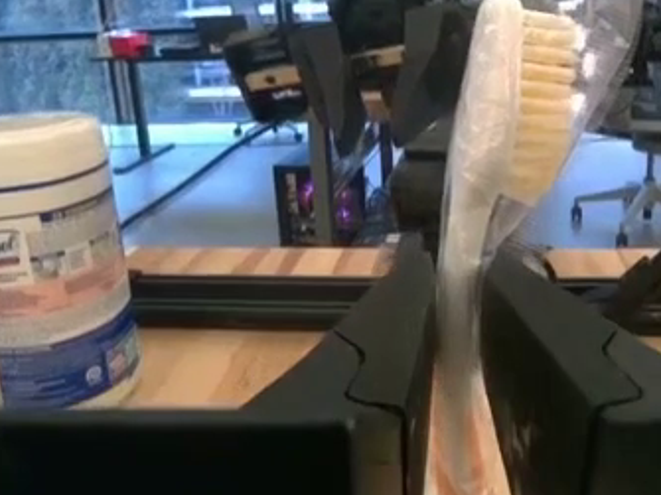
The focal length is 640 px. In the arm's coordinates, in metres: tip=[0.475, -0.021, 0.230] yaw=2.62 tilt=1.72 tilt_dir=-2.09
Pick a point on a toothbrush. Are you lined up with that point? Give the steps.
Toothbrush: pixel (504, 111)
Going straight down, the gripper lands at: (459, 274)
Offset right in the image ≈ 0.007 m
Offset up in the image ≈ 0.002 m
Image right, in the arm's axes = (cos(yaw), sin(yaw)) = (cos(2.62), sin(2.62)) = (-0.867, 0.498)
Image up, in the arm's axes = (-sin(yaw), cos(yaw)) = (-0.498, -0.867)
Move = offset right × image right + offset up × image up = 0.007 × (-0.867, 0.498) + 0.002 × (-0.498, -0.867) = (-0.007, 0.002) m
Goal = tip + move = (0.475, -0.021) + (-0.007, 0.002) = (0.468, -0.019) m
Distance to move = √((-0.007)² + 0.002²) = 0.007 m
Lined up (within 0.02 m)? 0.007 < 0.02, so yes
